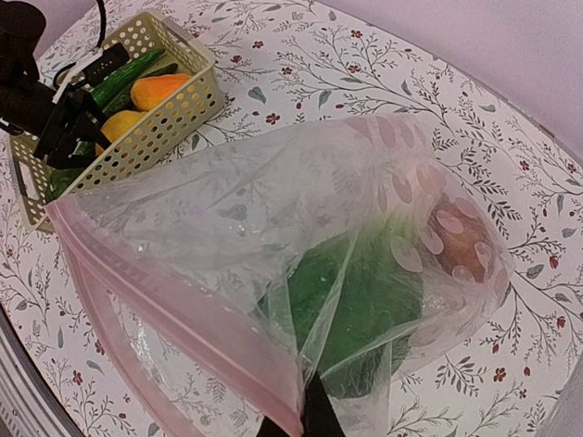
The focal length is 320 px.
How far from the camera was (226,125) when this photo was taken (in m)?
0.377

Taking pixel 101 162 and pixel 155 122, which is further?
pixel 155 122

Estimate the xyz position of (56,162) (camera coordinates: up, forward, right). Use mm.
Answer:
(61, 278, -259)

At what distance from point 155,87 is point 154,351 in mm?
315

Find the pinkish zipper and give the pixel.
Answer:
(173,302)

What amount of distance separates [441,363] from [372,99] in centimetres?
31.6

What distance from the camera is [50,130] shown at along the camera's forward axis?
25.6 centimetres

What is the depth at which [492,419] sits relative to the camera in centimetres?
24.7

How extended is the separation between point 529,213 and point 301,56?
0.362m

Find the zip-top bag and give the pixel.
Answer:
(238,209)

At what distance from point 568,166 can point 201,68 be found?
0.509 meters

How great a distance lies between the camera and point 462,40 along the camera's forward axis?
0.346 m

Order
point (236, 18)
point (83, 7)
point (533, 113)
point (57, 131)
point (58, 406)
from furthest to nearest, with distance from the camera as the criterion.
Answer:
point (83, 7), point (236, 18), point (533, 113), point (58, 406), point (57, 131)

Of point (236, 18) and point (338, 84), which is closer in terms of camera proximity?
point (338, 84)

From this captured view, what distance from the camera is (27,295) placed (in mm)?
339

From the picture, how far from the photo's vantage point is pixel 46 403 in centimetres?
29.2

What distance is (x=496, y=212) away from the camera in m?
0.313

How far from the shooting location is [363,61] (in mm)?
388

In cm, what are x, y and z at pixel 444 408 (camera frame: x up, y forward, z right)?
(-19.8, 26.0, 15.8)
